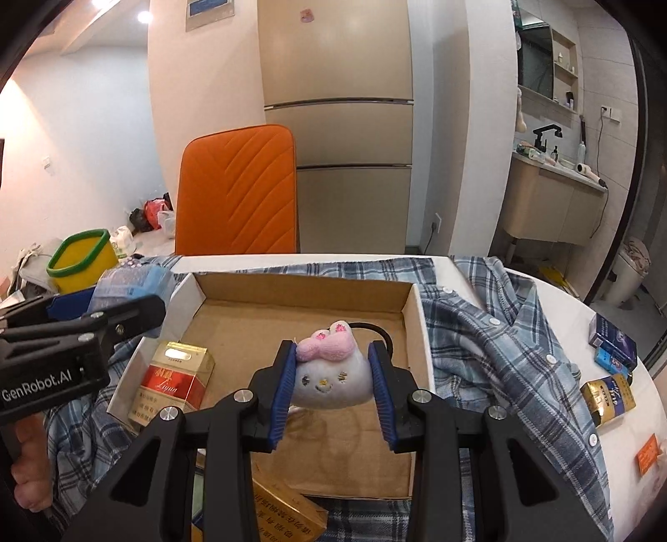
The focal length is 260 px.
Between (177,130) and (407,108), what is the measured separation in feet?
4.353

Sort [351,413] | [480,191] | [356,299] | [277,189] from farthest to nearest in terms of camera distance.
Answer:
[480,191] > [277,189] > [356,299] > [351,413]

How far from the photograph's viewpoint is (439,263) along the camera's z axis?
0.335 m

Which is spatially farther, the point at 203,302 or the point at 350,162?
the point at 350,162

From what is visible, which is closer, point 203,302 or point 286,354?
point 286,354

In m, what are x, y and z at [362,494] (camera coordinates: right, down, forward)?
(0.020, 0.143, 0.126)

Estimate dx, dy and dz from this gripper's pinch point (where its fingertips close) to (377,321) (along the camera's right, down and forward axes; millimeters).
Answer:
(43, 3, 118)

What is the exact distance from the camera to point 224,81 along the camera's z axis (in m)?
0.991

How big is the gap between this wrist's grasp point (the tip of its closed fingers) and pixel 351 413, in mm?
82

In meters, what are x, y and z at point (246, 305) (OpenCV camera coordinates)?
(-0.094, 0.026, 0.268)

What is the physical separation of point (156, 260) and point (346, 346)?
0.403 metres

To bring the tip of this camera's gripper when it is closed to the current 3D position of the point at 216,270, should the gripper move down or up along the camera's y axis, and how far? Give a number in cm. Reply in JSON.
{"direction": "up", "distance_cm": 5.2}

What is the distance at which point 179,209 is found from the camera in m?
0.571

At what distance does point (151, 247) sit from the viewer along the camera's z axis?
1.952m

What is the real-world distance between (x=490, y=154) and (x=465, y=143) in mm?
120

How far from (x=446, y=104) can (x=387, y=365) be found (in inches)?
51.01

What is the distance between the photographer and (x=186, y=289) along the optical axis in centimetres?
24.5

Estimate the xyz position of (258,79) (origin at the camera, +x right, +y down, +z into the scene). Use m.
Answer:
(-0.399, -1.069, 1.004)

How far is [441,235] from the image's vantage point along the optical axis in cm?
122.1

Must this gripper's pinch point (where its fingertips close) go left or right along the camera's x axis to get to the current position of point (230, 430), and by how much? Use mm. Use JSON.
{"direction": "left", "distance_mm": 29}

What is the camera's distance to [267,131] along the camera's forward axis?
444mm

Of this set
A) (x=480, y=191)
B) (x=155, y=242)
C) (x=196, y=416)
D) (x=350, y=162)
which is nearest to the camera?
(x=196, y=416)

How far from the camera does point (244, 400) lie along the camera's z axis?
0.233 feet

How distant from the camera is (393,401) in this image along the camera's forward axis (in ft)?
0.241

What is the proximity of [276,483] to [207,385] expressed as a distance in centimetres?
12.8

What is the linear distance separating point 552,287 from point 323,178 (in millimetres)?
800
